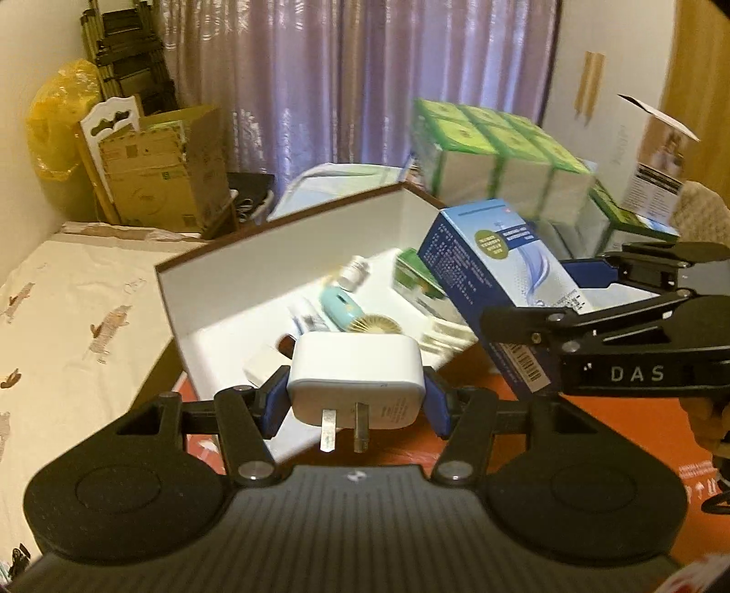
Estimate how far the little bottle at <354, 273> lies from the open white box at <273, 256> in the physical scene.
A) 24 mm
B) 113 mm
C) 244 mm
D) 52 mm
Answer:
B
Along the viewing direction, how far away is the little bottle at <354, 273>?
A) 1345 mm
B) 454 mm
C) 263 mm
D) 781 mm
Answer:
B
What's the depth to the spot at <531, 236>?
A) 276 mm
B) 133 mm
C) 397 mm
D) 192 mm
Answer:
D
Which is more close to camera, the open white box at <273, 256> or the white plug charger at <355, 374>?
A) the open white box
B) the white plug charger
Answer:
B
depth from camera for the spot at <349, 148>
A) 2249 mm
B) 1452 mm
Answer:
B
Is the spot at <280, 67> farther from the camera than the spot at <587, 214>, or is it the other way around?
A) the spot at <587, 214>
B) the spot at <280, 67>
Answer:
B
